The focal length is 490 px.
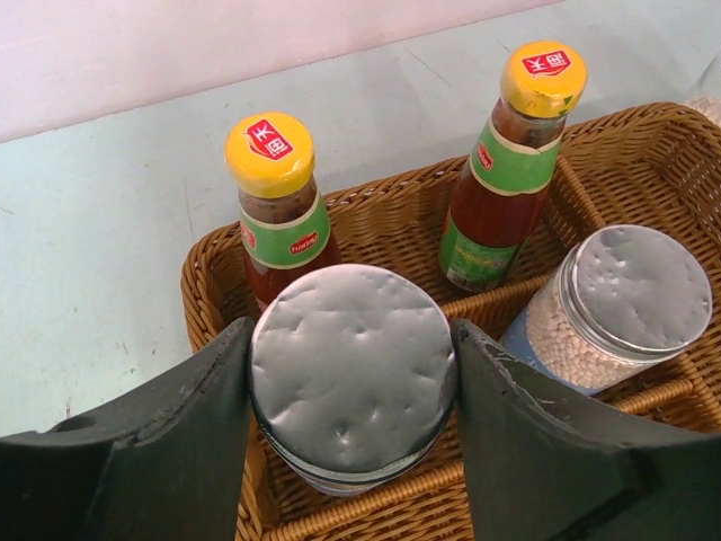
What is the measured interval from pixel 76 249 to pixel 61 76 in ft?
0.491

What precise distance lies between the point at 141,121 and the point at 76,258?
0.144m

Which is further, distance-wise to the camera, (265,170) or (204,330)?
(204,330)

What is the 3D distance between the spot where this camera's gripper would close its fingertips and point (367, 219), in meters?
0.209

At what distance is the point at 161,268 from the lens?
379mm

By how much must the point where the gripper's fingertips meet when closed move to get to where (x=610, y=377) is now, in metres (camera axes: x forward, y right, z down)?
(0.069, 0.115, 0.030)

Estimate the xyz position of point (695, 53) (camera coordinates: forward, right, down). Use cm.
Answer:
(47.3, 33.0, -21.4)

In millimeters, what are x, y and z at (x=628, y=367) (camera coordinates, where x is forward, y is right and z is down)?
(205, 114, 42)

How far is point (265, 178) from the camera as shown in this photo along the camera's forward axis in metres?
0.174

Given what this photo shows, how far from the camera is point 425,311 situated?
0.443ft

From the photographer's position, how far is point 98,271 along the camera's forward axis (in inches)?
14.88

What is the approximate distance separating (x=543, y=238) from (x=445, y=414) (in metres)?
0.288

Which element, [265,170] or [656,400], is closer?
[265,170]

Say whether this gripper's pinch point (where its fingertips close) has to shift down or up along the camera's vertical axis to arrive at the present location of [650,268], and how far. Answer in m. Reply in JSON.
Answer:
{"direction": "up", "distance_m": 0.019}

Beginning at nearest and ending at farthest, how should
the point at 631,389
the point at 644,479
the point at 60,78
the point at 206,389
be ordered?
the point at 644,479 → the point at 206,389 → the point at 631,389 → the point at 60,78

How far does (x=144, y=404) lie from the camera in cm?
8.2

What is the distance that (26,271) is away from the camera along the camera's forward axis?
37.9 centimetres

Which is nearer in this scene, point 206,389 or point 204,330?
point 206,389

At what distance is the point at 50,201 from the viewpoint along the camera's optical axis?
16.02 inches

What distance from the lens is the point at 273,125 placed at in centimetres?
18.1

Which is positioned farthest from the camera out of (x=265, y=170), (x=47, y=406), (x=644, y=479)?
(x=47, y=406)

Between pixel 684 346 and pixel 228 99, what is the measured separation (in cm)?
41.3

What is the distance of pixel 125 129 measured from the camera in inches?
17.31

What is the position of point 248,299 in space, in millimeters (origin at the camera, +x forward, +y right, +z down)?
(353, -82, 21)

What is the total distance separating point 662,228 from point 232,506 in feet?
1.273

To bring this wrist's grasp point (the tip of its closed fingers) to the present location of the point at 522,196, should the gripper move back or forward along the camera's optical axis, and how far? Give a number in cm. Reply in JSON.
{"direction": "forward", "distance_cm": 9.3}

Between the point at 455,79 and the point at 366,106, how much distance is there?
0.091m
